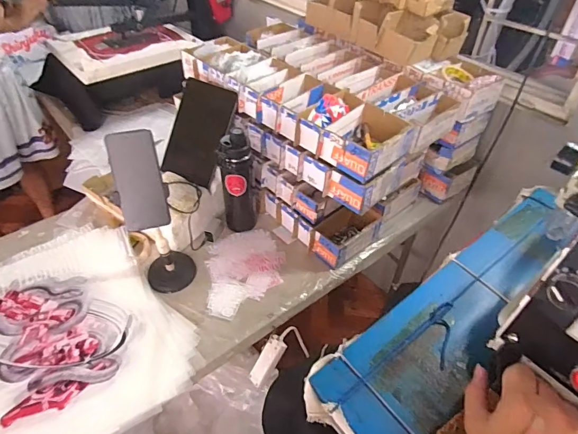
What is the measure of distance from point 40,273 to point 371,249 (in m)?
0.798

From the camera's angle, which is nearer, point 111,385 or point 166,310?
point 111,385

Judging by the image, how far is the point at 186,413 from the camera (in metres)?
1.166

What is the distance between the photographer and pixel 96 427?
2.217 ft

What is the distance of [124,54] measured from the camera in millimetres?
1518

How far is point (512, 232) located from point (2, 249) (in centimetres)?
114.4

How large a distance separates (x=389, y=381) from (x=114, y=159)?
0.544m

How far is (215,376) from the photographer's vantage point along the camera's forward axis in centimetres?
107.1

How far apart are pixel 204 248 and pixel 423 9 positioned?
2.638 feet

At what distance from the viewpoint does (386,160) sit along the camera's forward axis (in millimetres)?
813

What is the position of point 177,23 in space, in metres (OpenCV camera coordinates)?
(-0.530, -0.919, 1.874)

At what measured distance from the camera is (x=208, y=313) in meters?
0.862

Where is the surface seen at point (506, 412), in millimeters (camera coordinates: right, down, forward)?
(189, 170, 343)

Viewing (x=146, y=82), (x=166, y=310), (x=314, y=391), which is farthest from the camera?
(x=146, y=82)

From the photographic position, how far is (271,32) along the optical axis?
1238 millimetres

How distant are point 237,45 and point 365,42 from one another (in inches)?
14.19

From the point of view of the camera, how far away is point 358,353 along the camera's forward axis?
1.687 ft

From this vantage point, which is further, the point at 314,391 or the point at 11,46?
the point at 11,46

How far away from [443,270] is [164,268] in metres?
0.607

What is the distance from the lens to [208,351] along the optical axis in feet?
2.631

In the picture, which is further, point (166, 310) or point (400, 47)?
point (400, 47)

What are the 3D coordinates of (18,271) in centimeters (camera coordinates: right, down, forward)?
(-63.1, 12.8, 92.2)

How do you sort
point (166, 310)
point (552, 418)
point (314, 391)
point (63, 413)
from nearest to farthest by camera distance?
1. point (552, 418)
2. point (314, 391)
3. point (63, 413)
4. point (166, 310)
